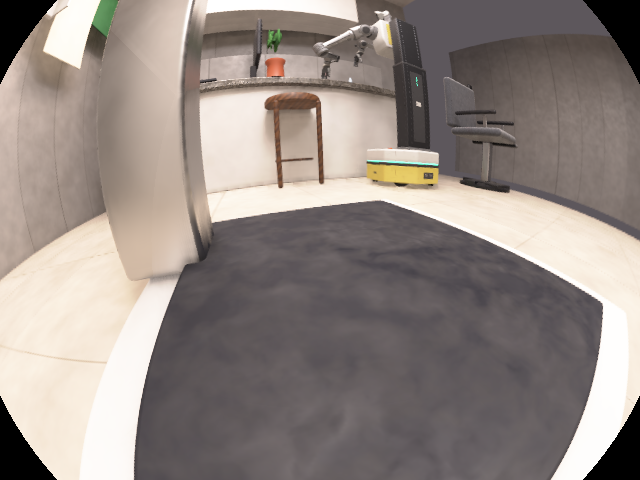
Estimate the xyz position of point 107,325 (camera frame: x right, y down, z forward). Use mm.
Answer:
(-362, 146, 215)

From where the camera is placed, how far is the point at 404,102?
1.15 m

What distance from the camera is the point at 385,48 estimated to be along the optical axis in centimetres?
109.0

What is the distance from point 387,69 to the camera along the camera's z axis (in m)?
2.26

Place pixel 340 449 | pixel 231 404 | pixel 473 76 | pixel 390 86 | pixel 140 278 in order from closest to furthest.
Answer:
pixel 340 449
pixel 231 404
pixel 140 278
pixel 390 86
pixel 473 76

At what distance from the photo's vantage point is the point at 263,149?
5.097ft

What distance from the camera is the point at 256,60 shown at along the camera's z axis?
138.0cm

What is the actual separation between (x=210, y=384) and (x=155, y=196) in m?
0.26

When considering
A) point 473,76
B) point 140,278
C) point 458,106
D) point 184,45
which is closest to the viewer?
point 184,45

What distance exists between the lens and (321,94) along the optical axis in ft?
5.02

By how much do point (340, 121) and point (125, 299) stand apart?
1.89m

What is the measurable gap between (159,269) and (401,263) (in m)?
0.36

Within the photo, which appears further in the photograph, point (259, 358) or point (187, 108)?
point (187, 108)

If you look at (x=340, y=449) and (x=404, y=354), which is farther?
(x=404, y=354)

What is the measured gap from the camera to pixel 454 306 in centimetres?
17.8

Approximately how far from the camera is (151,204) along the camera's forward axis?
237 millimetres

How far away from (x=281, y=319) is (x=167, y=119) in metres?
0.29

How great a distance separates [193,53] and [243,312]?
39.8 centimetres

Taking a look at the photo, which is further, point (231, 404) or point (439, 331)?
point (439, 331)

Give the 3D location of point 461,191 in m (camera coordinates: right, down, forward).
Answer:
(1.015, -0.348, 1.281)

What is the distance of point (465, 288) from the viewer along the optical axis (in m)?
0.20

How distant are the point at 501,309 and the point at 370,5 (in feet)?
13.03

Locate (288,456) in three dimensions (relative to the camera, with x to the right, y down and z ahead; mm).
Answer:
(-17, 116, 72)
